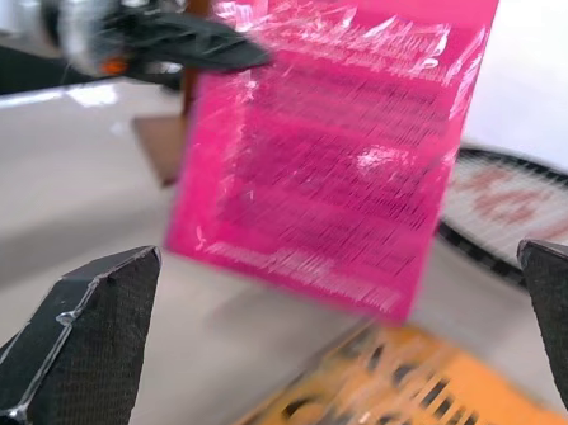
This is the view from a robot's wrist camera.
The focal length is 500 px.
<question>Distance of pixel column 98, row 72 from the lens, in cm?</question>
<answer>Approx. 30.8 cm.</answer>
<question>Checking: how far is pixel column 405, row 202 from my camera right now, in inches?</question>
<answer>Approx. 11.4 in.</answer>
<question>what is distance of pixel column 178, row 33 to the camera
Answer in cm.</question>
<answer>Approx. 28.7 cm.</answer>
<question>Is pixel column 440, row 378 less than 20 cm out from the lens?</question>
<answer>No.</answer>
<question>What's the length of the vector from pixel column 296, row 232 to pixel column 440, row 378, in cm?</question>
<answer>Approx. 13.6 cm.</answer>
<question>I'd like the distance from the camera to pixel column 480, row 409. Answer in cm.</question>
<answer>Approx. 30.8 cm.</answer>
